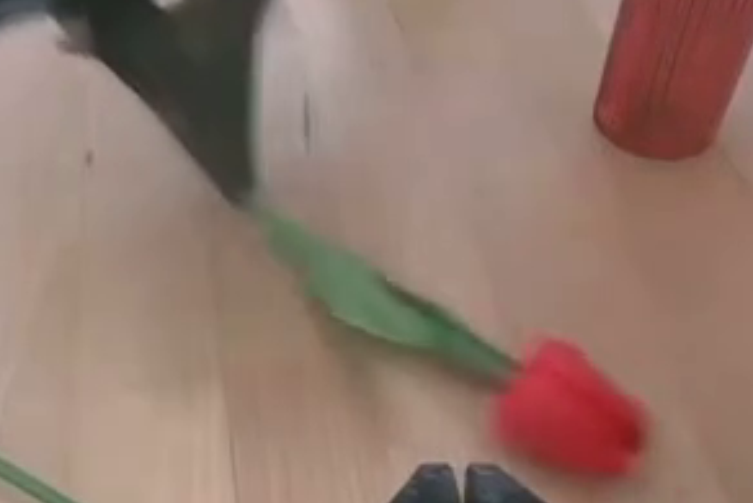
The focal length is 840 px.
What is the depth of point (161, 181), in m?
0.321
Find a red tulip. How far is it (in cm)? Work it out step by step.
Location: (573, 424)
Endpoints: (511, 381), (640, 446)
Size in pixels = √((640 - 511)² + (446 - 381)²) = 144 px
Physical size ≈ 4.2 cm
Depth = focal length × physical size / size in pixels = 840 × 4.2 / 144 = 24.5 cm
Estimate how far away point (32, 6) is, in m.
0.247
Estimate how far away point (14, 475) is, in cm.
24.1
